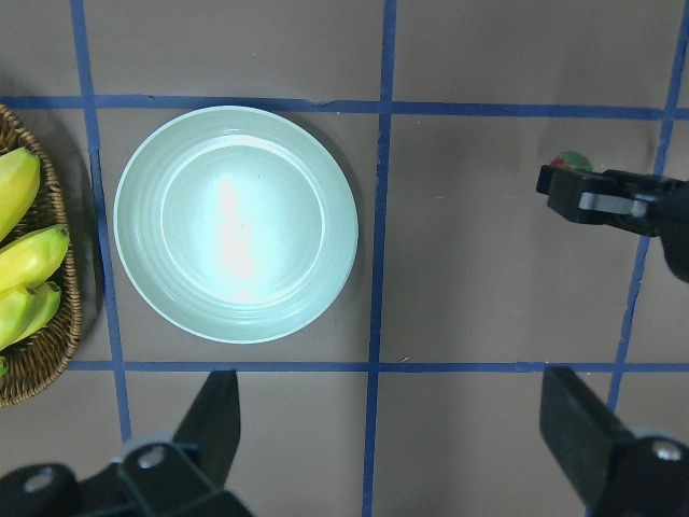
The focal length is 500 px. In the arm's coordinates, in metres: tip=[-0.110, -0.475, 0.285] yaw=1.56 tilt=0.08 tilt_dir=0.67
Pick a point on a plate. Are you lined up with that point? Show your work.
Plate: at (235, 225)
Spot straight below the gripper: (357, 218)
Gap right in the picture ≈ -0.104 m
Gap up in the picture ≈ -0.005 m
Picture right, in the arm's axes = (cos(yaw), sin(yaw)) = (cos(1.56), sin(1.56)) = (0.011, 1.000)
Picture up, in the arm's axes = (-sin(yaw), cos(yaw)) = (-1.000, 0.011)
Move = gap right * picture right + gap up * picture up = -0.104 * (0.011, 1.000) + (-0.005) * (-1.000, 0.011) = (0.004, -0.104) m
New position = tip + move = (-0.110, -0.475) + (0.004, -0.104) = (-0.106, -0.579) m
Distance to move = sqrt(0.004^2 + (-0.104)^2) = 0.104 m
Lined up (within 0.02 m)? 0.104 >= 0.02, so no
